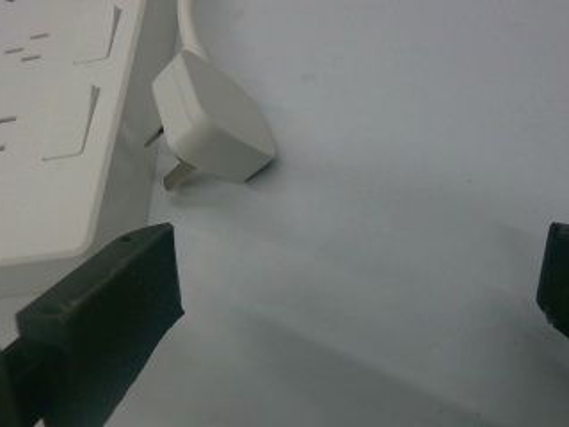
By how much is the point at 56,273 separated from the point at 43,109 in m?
0.062

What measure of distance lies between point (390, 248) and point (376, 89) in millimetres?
66

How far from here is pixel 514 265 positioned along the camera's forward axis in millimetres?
104

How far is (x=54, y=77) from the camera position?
6.00 inches

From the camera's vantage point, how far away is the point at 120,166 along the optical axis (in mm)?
133

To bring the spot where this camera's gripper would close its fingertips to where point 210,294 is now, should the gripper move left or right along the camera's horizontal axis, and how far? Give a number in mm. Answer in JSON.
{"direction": "left", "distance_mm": 42}

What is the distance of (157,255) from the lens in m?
0.082

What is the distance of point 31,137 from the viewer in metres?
0.139

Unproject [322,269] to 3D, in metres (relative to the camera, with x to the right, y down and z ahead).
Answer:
(0.012, 0.017, 0.118)

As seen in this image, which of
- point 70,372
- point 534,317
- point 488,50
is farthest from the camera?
point 488,50

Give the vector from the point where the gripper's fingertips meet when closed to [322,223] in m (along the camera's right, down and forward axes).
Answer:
(-0.007, -0.003, 0.014)

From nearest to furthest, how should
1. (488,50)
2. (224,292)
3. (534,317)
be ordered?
(534,317) < (224,292) < (488,50)

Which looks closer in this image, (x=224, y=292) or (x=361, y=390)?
(x=361, y=390)

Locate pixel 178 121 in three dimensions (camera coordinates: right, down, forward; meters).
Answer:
(-0.031, -0.027, 0.117)

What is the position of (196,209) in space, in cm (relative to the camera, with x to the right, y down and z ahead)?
(-3.0, -0.2, 13.9)

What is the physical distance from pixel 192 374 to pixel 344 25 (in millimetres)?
149

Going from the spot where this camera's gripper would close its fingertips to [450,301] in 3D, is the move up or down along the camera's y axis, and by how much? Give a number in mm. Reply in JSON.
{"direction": "down", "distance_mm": 18}

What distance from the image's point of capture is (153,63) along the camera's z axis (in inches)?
6.46

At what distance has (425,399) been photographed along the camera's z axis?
3.73 inches

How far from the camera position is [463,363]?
0.096 m

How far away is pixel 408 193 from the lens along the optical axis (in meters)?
0.123

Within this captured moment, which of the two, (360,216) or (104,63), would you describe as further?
(104,63)

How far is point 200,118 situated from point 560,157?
113 millimetres

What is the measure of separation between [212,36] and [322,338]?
147mm

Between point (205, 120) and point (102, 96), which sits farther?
point (102, 96)

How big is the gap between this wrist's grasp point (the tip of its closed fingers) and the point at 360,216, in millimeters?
14

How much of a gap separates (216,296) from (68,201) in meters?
0.053
